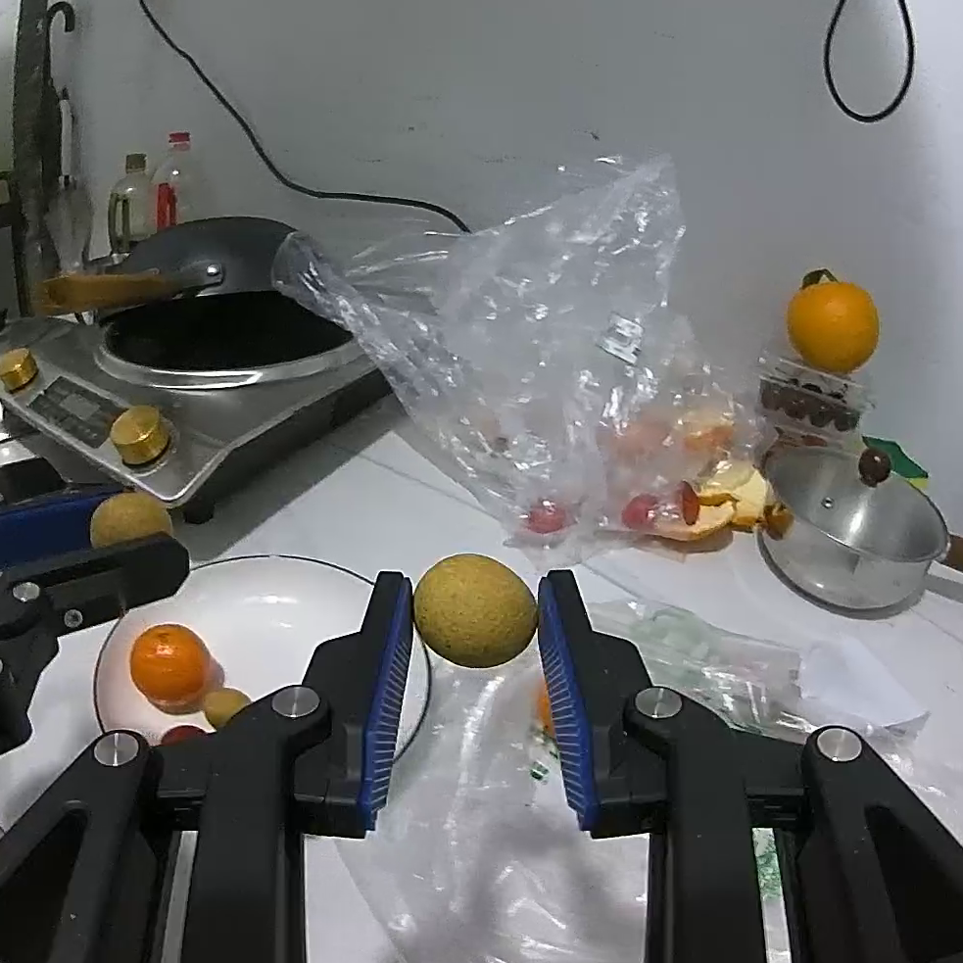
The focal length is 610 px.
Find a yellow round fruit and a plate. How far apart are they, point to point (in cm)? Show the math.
Yellow round fruit: at (476, 609), depth ≈ 11.0 cm
Plate: at (285, 601), depth ≈ 33.9 cm
Difference across the image ≈ 13.2 cm
Depth difference = 33.9 - 11.0 = 22.9 cm
Straight-line distance = √(difference across the image² + depth difference²) = √(13.2² + 22.9²) = 26.4 cm
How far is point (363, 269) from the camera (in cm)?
57.1
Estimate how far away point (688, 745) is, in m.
0.066
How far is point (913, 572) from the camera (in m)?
0.343
